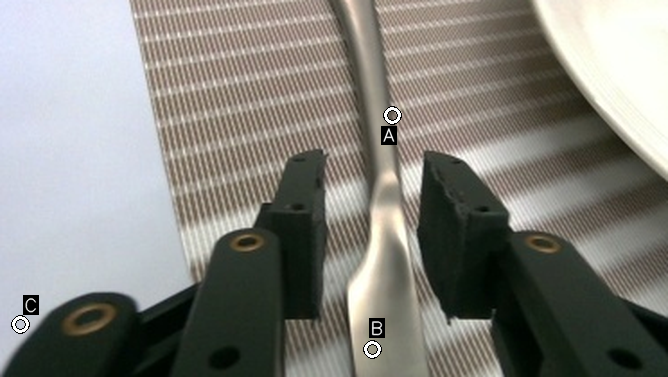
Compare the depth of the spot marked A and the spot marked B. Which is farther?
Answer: That's the spot marked A.
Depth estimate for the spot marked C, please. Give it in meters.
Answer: It's about 0.099 m away.
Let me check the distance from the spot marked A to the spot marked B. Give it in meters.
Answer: About 0.080 m.
